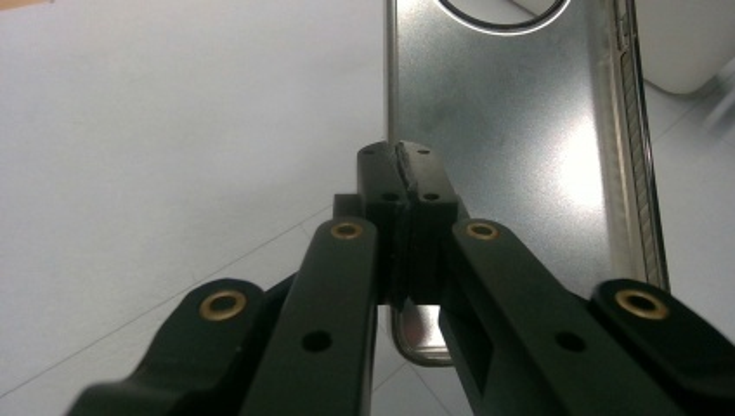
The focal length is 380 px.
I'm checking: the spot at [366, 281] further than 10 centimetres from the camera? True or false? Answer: false
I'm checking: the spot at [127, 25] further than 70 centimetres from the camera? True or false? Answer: false
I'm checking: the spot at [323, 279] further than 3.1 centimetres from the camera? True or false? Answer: true
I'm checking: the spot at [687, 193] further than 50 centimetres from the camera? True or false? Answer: false
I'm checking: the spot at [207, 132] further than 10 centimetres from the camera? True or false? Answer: true
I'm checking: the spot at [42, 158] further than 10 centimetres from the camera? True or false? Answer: true
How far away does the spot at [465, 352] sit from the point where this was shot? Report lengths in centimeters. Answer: 7.1 centimetres
